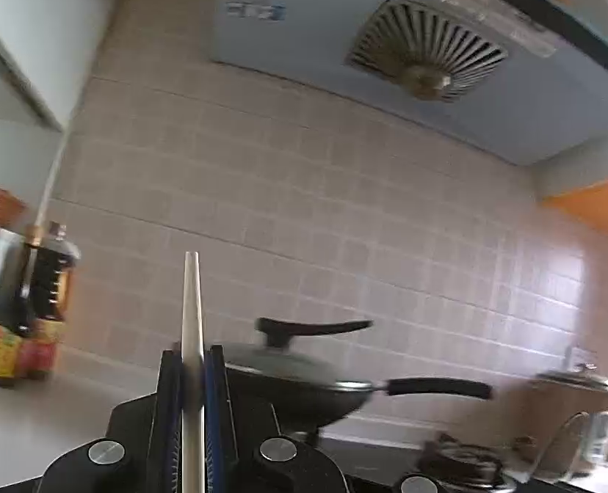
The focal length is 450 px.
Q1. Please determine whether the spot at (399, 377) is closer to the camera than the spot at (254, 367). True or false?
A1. false

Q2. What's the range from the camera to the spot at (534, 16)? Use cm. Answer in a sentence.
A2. In camera coordinates, the spot at (534, 16) has a depth of 60.3 cm.

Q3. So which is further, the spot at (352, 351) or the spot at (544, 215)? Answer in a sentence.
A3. Between the spot at (352, 351) and the spot at (544, 215), the object deeper in the scene is the spot at (544, 215).

